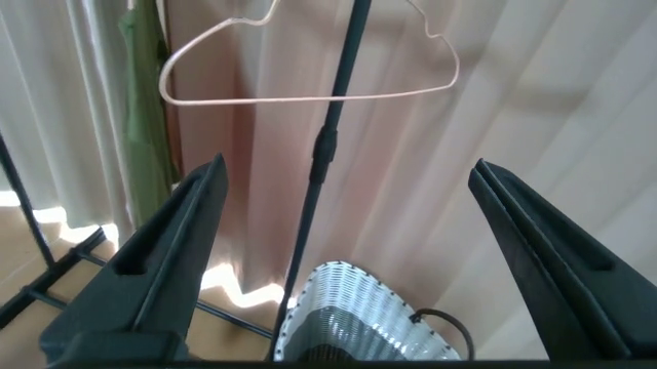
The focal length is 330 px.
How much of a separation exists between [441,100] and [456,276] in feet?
1.763

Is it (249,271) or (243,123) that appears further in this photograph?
(249,271)

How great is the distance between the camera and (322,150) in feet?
1.649

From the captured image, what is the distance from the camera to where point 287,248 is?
3.363 ft

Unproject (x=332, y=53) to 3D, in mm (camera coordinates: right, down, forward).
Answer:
(10, -243, 616)

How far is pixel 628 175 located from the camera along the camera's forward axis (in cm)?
63.4

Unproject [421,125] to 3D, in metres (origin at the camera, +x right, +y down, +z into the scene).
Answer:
(0.191, -0.119, 0.671)

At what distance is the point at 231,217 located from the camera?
983mm

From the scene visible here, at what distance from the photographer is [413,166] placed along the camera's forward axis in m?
0.739

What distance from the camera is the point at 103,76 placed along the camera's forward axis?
72.0 centimetres

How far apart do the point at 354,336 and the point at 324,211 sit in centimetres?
33.8

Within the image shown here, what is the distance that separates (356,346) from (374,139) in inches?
21.78

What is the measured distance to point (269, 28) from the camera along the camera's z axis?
0.614 meters

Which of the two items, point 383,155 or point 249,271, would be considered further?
point 249,271

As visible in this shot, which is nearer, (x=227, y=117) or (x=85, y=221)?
(x=227, y=117)

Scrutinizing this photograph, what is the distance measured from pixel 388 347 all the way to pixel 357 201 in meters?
0.367

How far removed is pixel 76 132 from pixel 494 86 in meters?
0.979

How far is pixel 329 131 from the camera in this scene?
0.487m

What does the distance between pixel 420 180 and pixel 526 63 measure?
308 mm

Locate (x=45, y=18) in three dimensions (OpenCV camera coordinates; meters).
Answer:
(-0.543, -0.321, 0.633)

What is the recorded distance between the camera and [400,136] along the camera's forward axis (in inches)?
27.44
